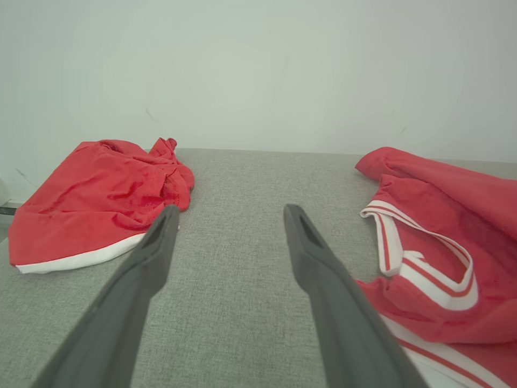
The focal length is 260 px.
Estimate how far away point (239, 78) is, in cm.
55.8
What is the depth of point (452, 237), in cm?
24.1
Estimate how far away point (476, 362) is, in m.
0.158
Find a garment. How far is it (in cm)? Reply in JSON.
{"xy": [85, 217], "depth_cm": 26.1}
